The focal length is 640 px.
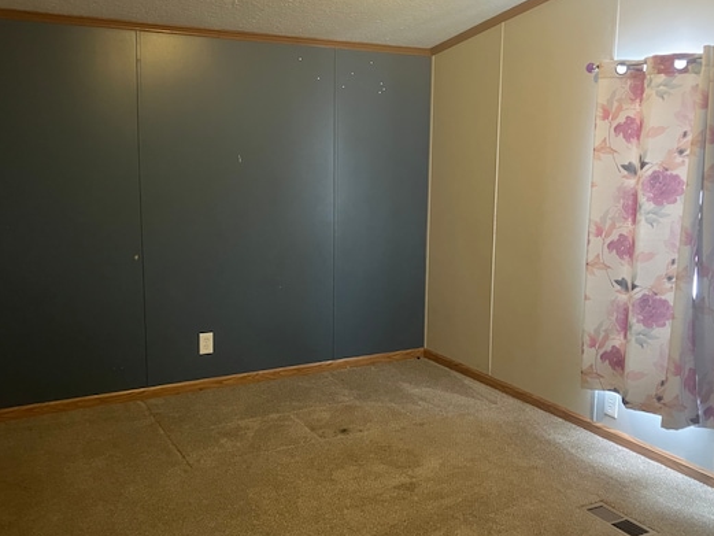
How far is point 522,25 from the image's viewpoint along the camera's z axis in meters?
3.41

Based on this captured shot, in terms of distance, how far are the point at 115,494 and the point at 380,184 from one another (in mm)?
2407

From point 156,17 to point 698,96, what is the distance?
8.28 ft

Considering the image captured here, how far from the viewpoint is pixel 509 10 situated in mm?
3462

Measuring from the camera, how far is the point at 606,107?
112 inches

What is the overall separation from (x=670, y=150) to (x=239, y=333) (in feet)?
8.07

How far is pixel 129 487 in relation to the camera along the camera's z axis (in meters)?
2.54

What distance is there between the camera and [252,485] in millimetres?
2558

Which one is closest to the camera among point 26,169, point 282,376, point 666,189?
point 666,189

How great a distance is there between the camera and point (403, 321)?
4325mm

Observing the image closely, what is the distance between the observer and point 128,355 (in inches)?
138

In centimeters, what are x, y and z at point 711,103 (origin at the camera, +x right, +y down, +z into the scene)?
(132, -61, 238)

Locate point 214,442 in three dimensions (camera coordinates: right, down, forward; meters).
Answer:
(-0.67, 0.81, 2.98)

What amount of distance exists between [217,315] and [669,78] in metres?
2.58

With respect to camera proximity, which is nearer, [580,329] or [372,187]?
[580,329]

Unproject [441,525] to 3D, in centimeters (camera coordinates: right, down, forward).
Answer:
(30, 91, 228)

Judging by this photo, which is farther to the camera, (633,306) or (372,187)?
(372,187)

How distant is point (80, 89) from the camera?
320 cm

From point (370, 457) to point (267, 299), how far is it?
1332 millimetres

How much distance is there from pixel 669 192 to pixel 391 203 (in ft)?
6.11

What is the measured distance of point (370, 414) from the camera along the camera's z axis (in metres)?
3.35

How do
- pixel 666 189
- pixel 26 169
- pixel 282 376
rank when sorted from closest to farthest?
pixel 666 189, pixel 26 169, pixel 282 376

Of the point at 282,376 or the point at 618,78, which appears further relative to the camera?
the point at 282,376
